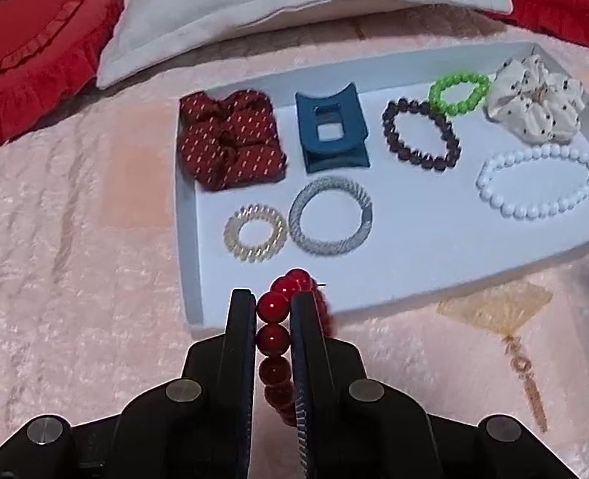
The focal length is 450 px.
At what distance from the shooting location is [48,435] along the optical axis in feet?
0.21

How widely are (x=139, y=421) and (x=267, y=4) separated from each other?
39.2 centimetres

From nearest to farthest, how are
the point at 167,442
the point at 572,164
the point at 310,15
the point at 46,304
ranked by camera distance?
the point at 167,442, the point at 46,304, the point at 572,164, the point at 310,15

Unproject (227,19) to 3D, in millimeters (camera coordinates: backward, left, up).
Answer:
(-381, 62, 205)

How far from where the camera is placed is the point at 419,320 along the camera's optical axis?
251mm

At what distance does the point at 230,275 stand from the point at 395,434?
0.22m

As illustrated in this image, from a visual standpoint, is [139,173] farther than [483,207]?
Yes

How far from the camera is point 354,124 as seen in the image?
0.31 meters

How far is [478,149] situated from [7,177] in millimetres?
411

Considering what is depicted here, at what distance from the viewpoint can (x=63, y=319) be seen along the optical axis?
0.885 ft

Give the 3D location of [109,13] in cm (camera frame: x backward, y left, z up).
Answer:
(-41.9, 20.3, 24.7)

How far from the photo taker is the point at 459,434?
76 mm

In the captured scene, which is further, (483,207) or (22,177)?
(22,177)

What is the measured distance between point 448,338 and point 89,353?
0.22 metres

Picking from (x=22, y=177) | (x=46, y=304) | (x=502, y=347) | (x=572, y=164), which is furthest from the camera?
(x=22, y=177)

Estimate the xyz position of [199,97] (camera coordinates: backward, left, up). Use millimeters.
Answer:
(-329, 73, 109)

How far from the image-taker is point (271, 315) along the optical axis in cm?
12.4

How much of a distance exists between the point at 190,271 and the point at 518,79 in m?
0.28

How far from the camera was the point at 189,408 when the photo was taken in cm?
7.5

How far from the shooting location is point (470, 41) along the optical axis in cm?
41.3

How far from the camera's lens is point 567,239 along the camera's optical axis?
0.27 m

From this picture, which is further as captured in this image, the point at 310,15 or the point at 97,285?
the point at 310,15

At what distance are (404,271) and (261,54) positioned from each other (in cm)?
27.8
